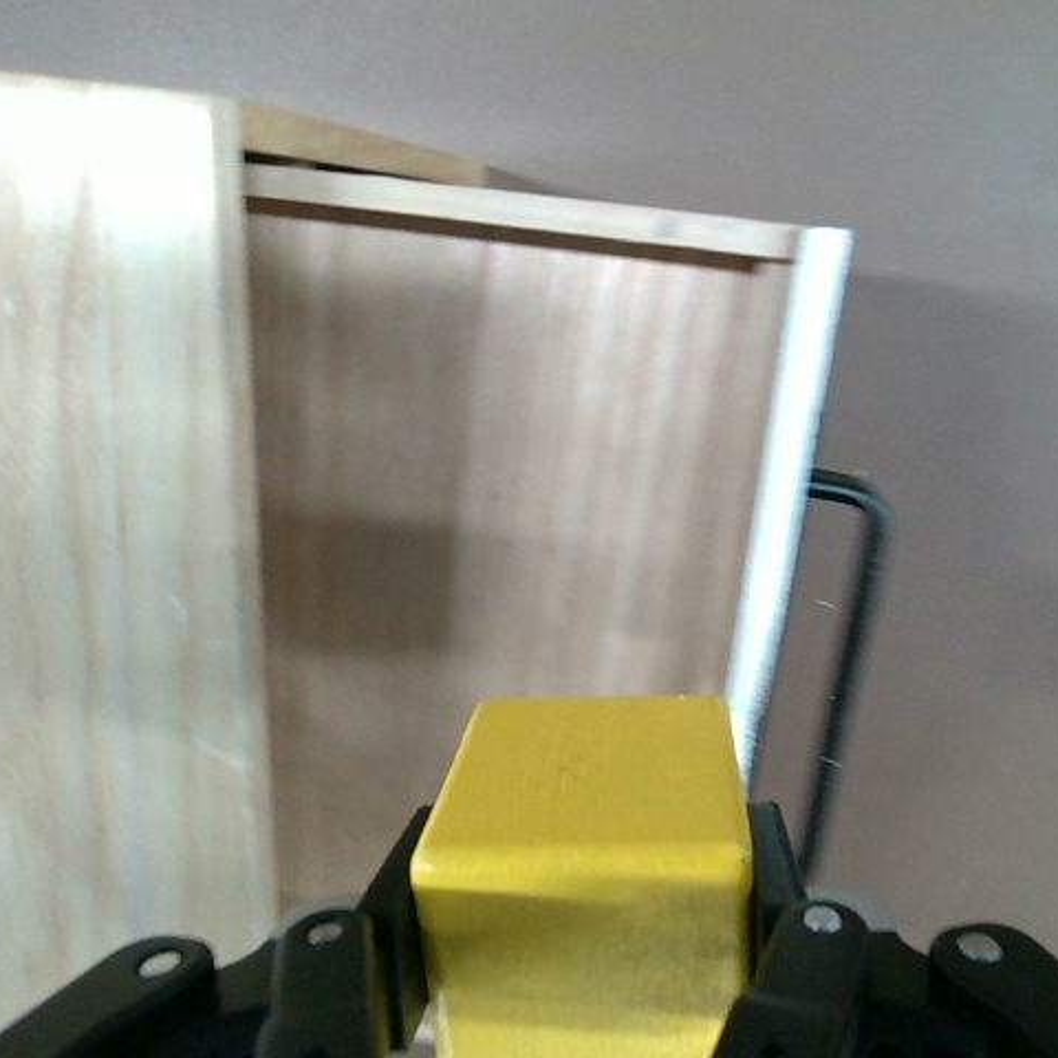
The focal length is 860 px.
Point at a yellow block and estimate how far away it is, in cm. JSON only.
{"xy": [583, 865], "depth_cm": 12.0}
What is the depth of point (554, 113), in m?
0.386
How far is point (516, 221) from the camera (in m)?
0.250
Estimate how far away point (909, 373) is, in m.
0.399
